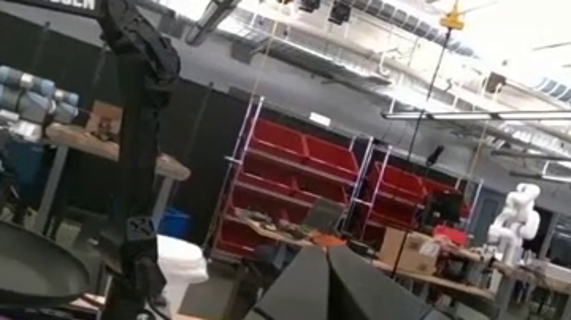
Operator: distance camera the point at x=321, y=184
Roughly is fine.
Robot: 4.1 meters.
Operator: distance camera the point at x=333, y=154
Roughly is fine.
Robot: 4.3 meters.
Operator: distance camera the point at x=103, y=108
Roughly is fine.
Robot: 3.0 meters.
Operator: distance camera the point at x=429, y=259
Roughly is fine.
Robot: 3.3 meters.
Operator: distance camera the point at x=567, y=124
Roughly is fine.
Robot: 4.8 meters.
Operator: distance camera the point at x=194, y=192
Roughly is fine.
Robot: 3.8 meters.
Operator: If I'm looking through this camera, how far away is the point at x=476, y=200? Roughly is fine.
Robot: 4.7 meters.
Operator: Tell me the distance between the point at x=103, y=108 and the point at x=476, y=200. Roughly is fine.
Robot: 3.3 meters.
